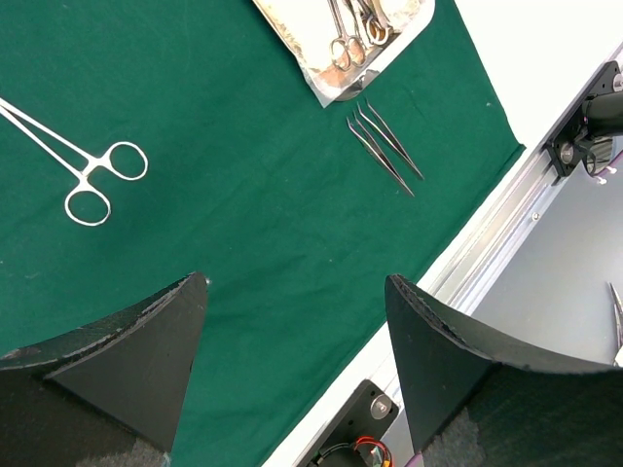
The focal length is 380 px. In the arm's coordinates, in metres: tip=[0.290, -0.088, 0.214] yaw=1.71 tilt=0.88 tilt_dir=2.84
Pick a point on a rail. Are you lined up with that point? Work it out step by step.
Rail: pixel (479, 255)
Spot straight below the gripper: (201, 233)
Gap right in the image ≈ 0.357 m
Gap up in the image ≈ -0.044 m
Image right, in the arm's axes = (cos(yaw), sin(yaw)) = (cos(1.71), sin(1.71)) = (-0.139, 0.990)
Image up, in the arm's axes = (-sin(yaw), cos(yaw)) = (-0.990, -0.139)
Move = gap right × image right + gap up × image up = 0.357 × (-0.139, 0.990) + (-0.044) × (-0.990, -0.139) = (-0.006, 0.360) m
New position = tip + move = (0.290, -0.088) + (-0.006, 0.360) = (0.284, 0.272) m
Length of the move = √((-0.006)² + 0.360²) = 0.360 m
Lined up (within 0.02 m)? 0.360 ≥ 0.02, so no
